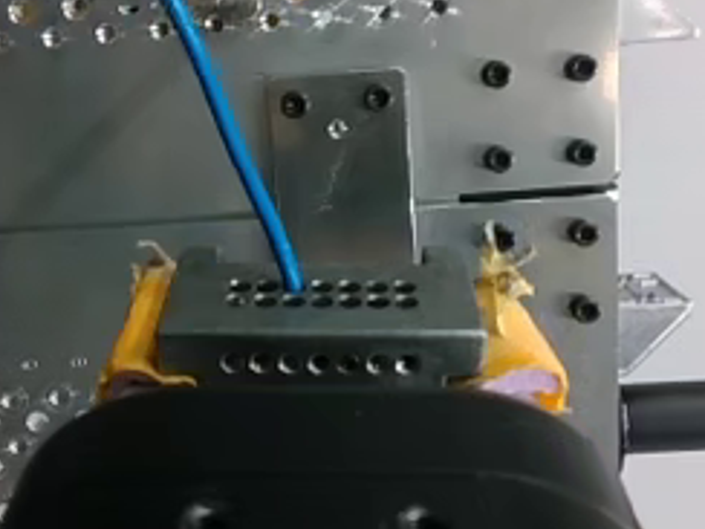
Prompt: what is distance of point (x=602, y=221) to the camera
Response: roughly 34 cm

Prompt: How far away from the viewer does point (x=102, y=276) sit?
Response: roughly 34 cm

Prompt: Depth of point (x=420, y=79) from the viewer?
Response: roughly 33 cm

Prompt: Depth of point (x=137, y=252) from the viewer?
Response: roughly 34 cm

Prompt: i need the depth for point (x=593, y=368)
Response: roughly 36 cm

